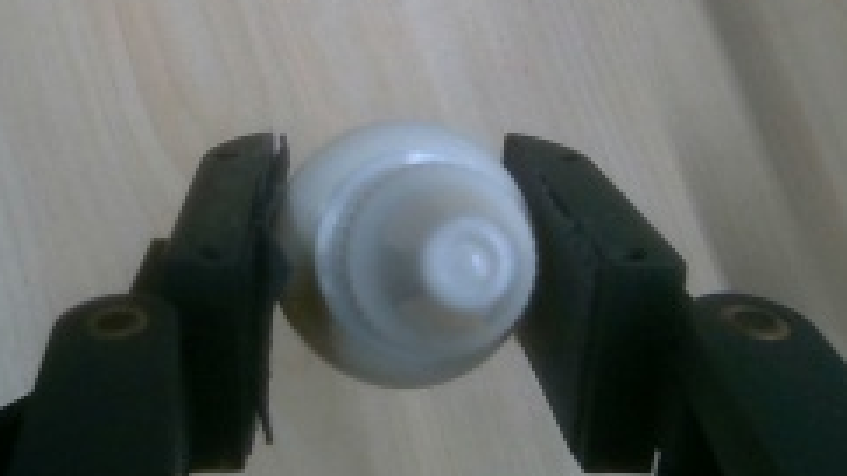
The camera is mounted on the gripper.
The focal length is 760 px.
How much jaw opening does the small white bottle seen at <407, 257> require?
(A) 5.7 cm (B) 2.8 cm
(B) 2.8 cm
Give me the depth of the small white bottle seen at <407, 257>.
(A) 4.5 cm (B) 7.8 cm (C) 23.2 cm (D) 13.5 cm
(B) 7.8 cm
